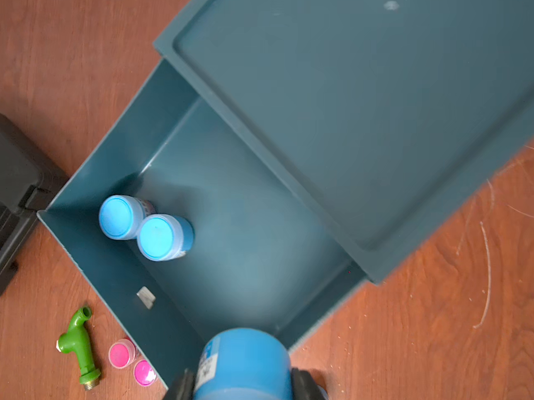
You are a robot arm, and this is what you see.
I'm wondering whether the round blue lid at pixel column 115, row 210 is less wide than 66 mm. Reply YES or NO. YES
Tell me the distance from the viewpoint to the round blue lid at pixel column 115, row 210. around 22.5 cm
